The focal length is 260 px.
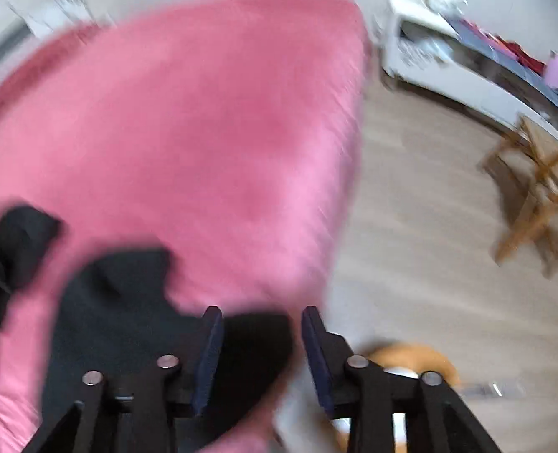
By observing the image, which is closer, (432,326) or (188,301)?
(188,301)

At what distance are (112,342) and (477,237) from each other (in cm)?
97.0

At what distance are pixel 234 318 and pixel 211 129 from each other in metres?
0.188

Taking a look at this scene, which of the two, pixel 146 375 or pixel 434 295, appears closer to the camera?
pixel 146 375

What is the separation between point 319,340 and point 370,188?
76.1cm

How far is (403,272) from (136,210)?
2.191 ft

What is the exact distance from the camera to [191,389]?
0.061 metres

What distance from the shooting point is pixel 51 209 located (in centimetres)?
21.9

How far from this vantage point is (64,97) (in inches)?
14.13

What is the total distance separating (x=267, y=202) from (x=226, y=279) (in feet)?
0.229

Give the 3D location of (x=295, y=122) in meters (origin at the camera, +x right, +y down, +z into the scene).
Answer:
(0.019, -0.108, 0.251)

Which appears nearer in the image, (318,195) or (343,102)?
(318,195)

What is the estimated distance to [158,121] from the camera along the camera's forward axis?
0.865 ft

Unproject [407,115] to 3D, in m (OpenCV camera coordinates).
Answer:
(0.556, -0.480, 0.936)

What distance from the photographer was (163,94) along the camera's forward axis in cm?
29.1

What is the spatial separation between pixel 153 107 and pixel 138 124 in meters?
0.032

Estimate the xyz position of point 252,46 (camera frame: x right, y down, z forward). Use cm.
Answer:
(-3.6, -29.3, 34.1)

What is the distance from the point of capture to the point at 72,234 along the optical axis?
0.663 feet

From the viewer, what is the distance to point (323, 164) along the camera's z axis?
24.9cm

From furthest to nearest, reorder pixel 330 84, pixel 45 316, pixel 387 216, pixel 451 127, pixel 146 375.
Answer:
pixel 451 127 → pixel 387 216 → pixel 330 84 → pixel 45 316 → pixel 146 375

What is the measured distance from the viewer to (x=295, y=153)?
234 mm

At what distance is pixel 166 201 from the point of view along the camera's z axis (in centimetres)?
21.1

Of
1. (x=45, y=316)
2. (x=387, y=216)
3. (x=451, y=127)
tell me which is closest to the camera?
(x=45, y=316)
